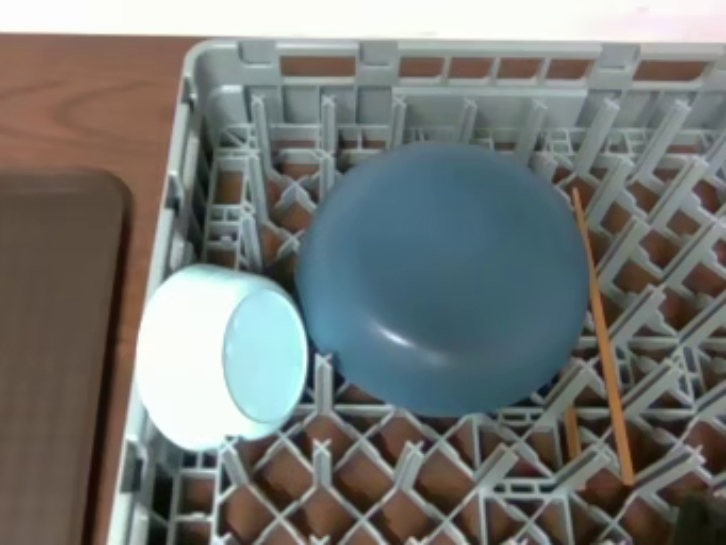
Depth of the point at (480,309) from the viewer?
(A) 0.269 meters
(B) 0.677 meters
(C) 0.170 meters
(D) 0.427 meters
(D) 0.427 meters
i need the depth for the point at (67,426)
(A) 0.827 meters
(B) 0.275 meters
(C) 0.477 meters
(C) 0.477 meters
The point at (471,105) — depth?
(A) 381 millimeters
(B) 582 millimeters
(B) 582 millimeters
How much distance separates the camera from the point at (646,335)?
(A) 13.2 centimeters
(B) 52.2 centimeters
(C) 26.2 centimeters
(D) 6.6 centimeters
(B) 52.2 centimeters
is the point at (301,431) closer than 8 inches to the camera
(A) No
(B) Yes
(A) No
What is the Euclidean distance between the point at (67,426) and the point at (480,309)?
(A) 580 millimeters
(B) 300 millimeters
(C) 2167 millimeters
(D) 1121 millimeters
(B) 300 millimeters
